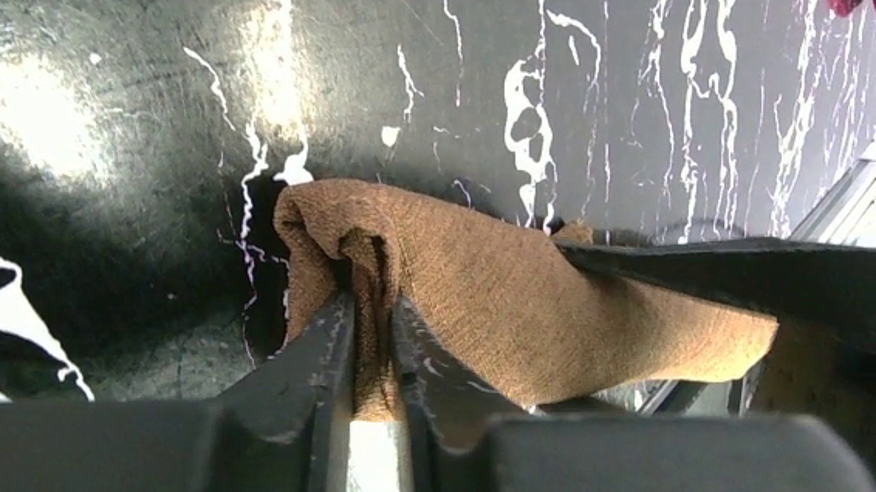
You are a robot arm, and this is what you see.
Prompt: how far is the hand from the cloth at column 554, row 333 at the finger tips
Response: 5.9 cm

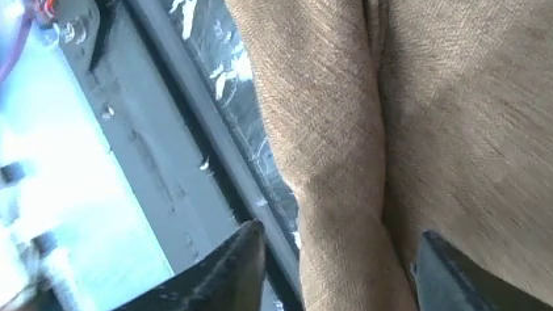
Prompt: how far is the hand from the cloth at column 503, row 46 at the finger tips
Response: 7.0 cm

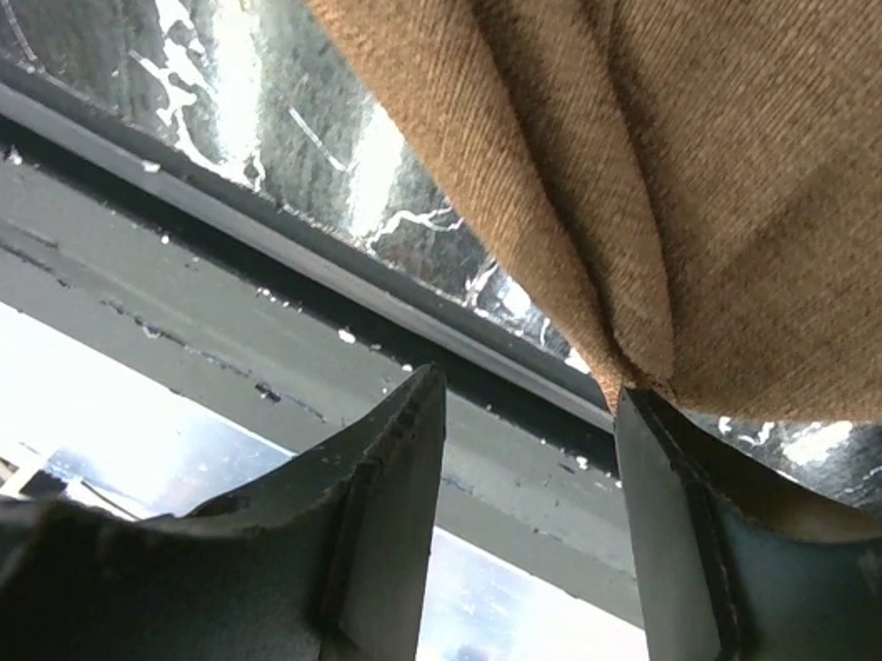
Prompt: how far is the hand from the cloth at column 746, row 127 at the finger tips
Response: 7.8 cm

